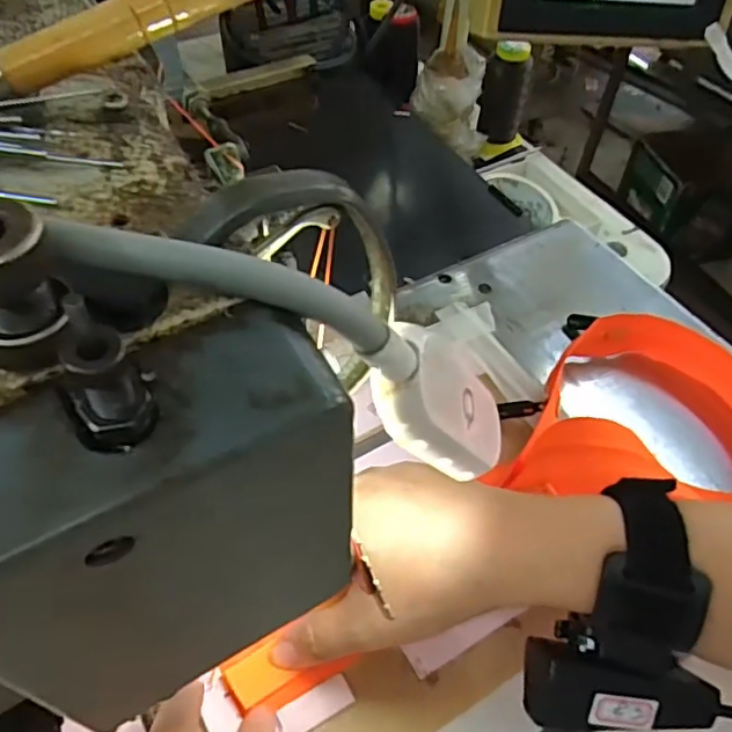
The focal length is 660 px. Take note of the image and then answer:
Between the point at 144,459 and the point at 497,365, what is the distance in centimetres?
33.3

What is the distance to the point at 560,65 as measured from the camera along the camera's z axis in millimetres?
1880

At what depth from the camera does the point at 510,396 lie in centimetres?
40.8

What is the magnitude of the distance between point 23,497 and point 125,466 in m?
0.02

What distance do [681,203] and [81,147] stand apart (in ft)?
4.88

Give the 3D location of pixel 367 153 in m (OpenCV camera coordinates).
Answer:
(0.002, -0.227, 0.700)

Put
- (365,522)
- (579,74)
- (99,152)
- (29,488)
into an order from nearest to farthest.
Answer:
(29,488) < (99,152) < (365,522) < (579,74)

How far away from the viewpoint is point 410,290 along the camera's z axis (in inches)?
18.39

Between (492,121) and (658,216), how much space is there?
87.3 centimetres

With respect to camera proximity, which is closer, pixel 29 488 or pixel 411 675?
pixel 29 488

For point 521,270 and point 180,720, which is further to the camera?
point 521,270

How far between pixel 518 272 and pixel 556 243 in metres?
0.05

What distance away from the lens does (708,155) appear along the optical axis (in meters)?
1.41

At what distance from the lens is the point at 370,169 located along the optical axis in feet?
2.31

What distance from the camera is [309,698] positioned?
299mm

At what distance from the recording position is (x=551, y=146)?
1741mm

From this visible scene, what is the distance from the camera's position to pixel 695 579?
0.23m

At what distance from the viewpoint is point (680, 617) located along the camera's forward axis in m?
0.23

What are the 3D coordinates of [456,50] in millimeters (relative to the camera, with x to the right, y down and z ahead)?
(91, -315, 654)

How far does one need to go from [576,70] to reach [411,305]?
5.512 feet

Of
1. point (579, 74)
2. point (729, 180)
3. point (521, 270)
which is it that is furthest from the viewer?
point (579, 74)

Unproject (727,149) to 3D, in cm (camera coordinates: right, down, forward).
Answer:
(76.5, -45.6, 138.6)

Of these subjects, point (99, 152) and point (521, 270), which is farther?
point (521, 270)
